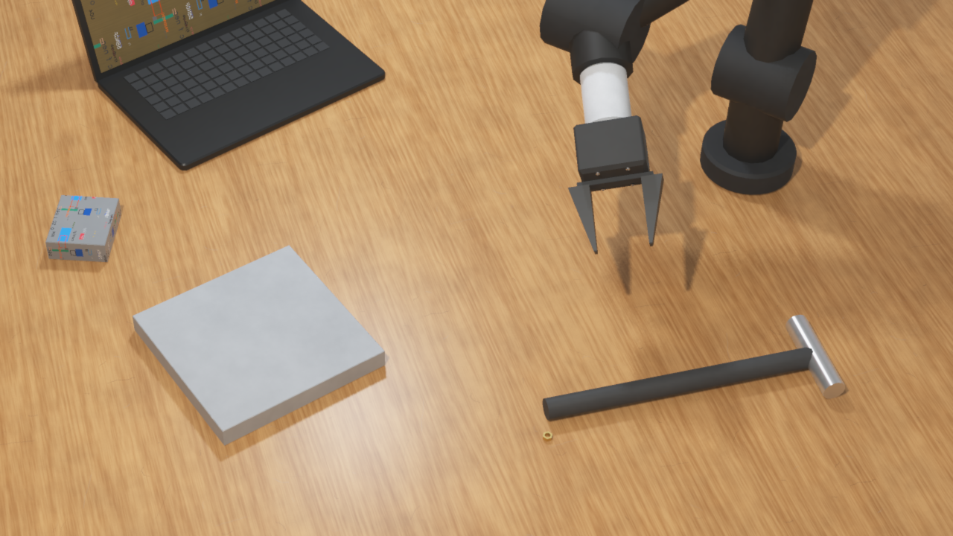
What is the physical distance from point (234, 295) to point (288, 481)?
0.881 ft

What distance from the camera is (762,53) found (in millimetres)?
2067

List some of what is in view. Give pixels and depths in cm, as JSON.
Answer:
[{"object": "hammer", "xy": [710, 377], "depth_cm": 192.9}, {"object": "box", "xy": [257, 343], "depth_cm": 194.0}]

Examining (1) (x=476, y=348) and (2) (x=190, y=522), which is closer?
(2) (x=190, y=522)

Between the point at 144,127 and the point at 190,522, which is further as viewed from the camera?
the point at 144,127

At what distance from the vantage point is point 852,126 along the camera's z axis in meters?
2.290

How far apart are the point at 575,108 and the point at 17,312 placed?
78.8cm

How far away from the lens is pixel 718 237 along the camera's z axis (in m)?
2.126

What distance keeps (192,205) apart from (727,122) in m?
0.689

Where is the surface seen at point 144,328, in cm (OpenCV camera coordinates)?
(-38.2, 7.0, 195.1)

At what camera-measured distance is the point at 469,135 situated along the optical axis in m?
2.252

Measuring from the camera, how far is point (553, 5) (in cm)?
195.2

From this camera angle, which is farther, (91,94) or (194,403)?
(91,94)

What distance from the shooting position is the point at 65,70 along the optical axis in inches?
91.44

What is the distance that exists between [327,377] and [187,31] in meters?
0.672

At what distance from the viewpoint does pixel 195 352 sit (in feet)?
6.325

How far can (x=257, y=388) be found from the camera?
74.51 inches

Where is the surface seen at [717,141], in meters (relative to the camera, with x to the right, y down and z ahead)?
(0.314, -0.165, 2.205)
